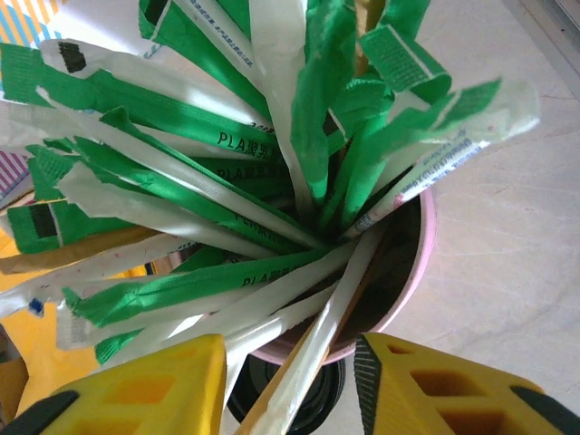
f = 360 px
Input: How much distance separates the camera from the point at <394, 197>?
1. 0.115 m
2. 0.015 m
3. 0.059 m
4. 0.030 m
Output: 1
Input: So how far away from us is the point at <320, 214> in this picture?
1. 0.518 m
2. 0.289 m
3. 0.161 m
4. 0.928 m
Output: 3
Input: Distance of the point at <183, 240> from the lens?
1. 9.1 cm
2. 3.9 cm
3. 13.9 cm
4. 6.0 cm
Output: 3
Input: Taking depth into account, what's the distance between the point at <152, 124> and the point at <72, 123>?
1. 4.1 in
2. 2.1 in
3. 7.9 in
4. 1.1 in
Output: 4
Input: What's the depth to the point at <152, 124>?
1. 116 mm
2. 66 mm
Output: 1
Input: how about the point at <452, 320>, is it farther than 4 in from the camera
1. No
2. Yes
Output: 2
